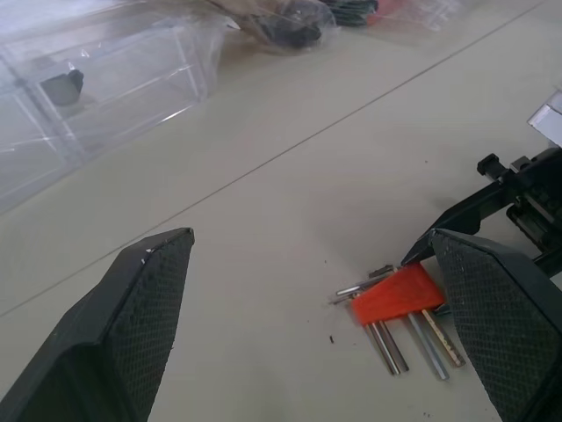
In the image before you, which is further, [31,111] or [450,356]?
[31,111]

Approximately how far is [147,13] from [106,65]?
6.2 cm

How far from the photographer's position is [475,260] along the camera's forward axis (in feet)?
0.262

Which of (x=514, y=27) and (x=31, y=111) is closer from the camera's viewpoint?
(x=31, y=111)

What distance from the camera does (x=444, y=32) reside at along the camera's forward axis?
425mm

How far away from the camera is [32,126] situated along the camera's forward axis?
11.75 inches

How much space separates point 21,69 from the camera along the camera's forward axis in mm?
294

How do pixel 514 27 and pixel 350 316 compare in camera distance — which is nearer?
pixel 350 316

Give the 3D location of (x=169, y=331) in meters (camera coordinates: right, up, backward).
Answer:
(-0.026, -0.028, -0.080)

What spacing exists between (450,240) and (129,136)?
13.30 inches

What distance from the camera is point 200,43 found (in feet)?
1.177

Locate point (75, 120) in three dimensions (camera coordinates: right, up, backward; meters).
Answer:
(-0.191, 0.085, -0.318)

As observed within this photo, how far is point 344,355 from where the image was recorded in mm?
176

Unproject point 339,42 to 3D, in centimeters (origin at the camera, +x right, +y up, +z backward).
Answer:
(7.3, 21.7, -44.3)

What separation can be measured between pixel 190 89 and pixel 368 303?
0.298 metres

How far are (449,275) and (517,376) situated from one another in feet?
0.101

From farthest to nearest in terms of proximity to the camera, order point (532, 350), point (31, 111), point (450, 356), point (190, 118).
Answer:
point (190, 118), point (31, 111), point (450, 356), point (532, 350)

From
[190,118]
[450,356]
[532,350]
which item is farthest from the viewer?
[190,118]

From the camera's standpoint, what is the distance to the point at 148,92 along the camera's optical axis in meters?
0.352

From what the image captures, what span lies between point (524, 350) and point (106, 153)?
363 mm

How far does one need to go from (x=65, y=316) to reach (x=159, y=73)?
1.121 feet

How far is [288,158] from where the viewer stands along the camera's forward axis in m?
0.294

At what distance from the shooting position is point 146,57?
0.337 metres
